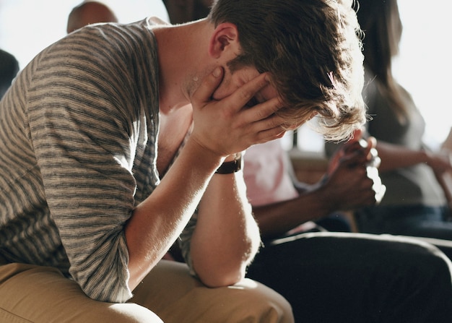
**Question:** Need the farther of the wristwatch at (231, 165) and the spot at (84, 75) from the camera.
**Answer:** wristwatch at (231, 165)

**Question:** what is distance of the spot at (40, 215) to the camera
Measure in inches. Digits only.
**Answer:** 58.2

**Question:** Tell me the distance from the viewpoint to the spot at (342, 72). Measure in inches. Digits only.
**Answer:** 56.6

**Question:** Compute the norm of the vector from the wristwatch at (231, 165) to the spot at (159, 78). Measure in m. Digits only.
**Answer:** 0.231

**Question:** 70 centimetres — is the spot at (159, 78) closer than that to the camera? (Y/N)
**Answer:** N

